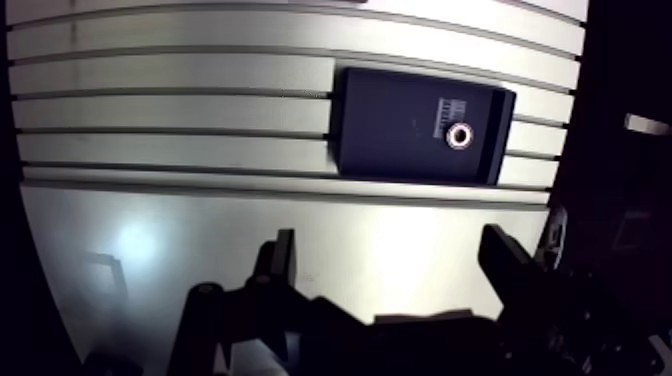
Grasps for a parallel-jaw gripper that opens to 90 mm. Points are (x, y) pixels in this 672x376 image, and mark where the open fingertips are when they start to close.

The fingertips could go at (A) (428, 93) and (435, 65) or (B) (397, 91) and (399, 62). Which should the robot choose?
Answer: A

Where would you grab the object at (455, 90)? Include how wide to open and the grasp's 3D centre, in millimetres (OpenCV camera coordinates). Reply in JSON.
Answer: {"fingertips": [[432, 95], [435, 67]], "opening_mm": 35, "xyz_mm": [133, -130, 428]}

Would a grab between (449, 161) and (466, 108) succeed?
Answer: Yes

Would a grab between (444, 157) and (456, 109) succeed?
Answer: Yes

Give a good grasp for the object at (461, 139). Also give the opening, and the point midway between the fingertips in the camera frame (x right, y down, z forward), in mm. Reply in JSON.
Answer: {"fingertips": [[444, 153], [469, 116]], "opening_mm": 58, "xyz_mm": [169, -71, 456]}

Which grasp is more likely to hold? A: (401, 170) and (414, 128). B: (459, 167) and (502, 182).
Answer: B

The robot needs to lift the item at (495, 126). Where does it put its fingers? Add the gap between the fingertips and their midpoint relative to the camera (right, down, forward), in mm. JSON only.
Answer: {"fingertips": [[414, 188], [418, 167]], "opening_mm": 28, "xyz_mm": [119, -18, 475]}

